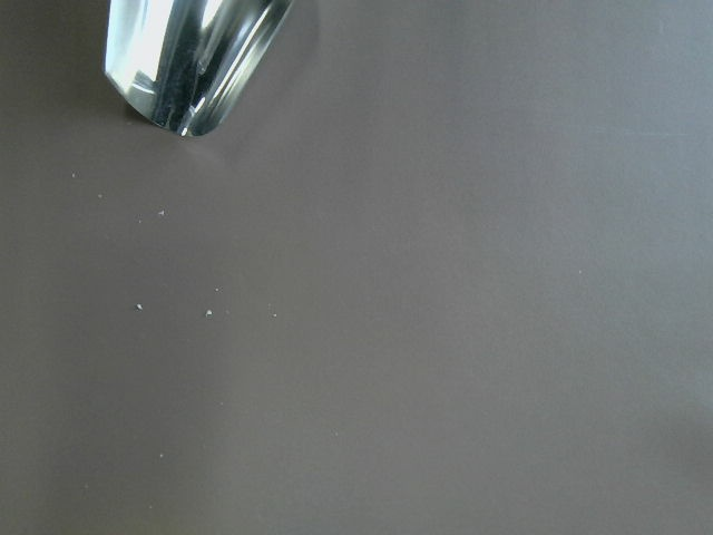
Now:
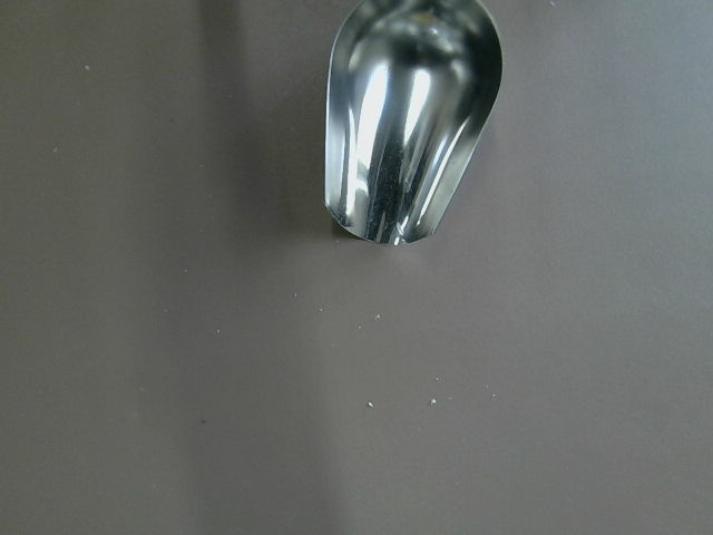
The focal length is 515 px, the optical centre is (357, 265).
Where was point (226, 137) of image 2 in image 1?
out of view
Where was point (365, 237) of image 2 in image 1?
[155, 122]
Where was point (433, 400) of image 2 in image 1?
[209, 312]
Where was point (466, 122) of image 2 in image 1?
[269, 6]
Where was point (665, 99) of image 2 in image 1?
[503, 33]
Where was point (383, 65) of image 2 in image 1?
out of view
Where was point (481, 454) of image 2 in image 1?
[252, 375]
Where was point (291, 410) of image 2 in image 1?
[50, 300]
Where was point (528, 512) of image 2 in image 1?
[292, 442]
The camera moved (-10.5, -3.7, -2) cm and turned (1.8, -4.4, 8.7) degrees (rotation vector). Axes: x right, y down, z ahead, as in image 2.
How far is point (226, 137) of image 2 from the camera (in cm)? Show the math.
In image 1: out of view, so can't triangulate
Depth by eye ≈ 32.8 cm
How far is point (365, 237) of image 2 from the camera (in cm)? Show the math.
In image 1: (155, 122)
Lens distortion: small
With the camera's turn undone = (155, 122) rotated by (-1.8, 4.4, -8.7) degrees = (183, 171)
Disparity in x = 183 - 365 = -182 px
Pixels from centre = 183 - 357 = -174 px
Depth = (focal length × move right - pixels from centre × move ahead) / disparity = (515 × (-10.5) - (-174) × (-2)) / (-182) = (-5407.5 - 348) / (-182) = -5755.5 / (-182) = 31.6 cm
